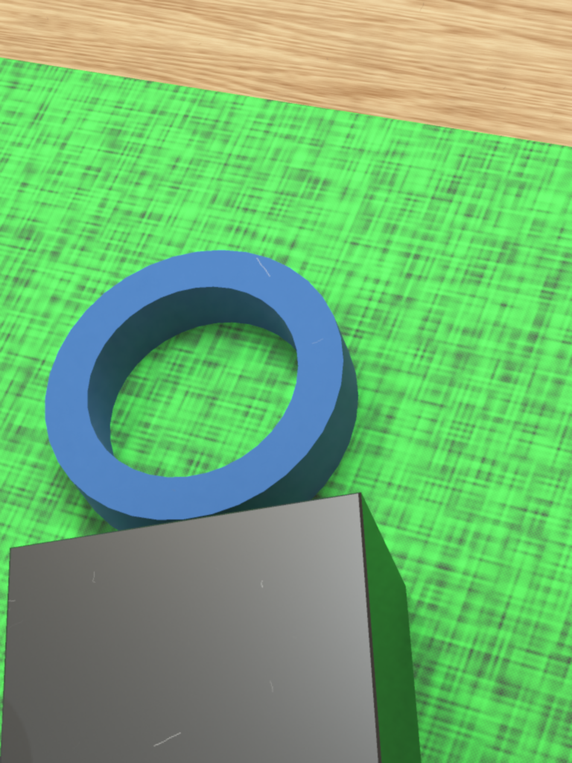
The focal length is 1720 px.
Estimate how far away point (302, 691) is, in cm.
47.3
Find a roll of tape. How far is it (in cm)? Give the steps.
Position in the image: (161, 317)
Endpoints: (45, 408), (351, 360)
Size in pixels = √((351 − 45)² + (408 − 360)²) = 310 px
Real size ≈ 10.8 cm
Distance from the camera = focal length × real size / size in pixels = 1720 × 10.8 / 310 = 59.9 cm
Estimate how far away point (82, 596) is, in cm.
50.6
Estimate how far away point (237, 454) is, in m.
0.600
